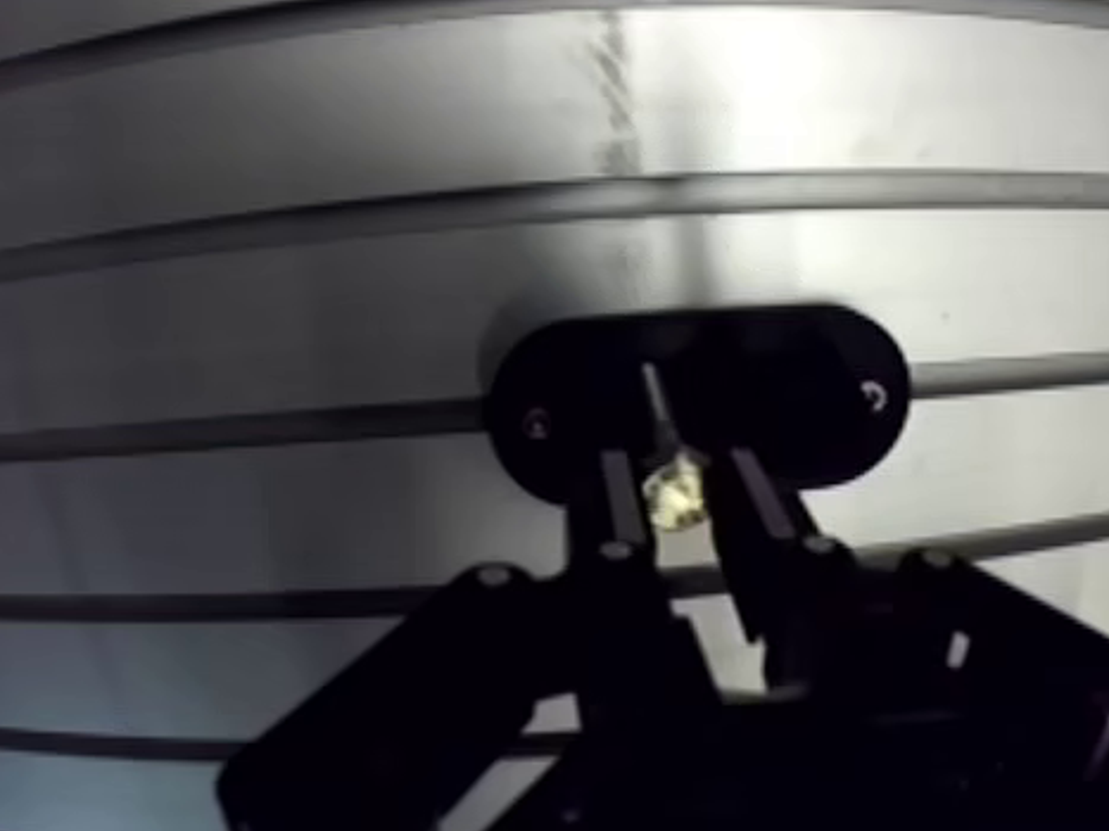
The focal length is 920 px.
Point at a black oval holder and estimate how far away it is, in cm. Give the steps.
Position in the image: (813, 385)
Opposite edges: (480, 415), (912, 390)
Apparent span = √((912 − 480)² + (415 − 390)²) = 433 px
Physical span ≈ 10.6 cm
Distance from the camera = focal length × physical span / apparent span = 920 × 10.6 / 433 = 22.5 cm
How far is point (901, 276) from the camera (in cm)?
21.3
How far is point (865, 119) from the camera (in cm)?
20.2
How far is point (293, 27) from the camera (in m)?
0.202
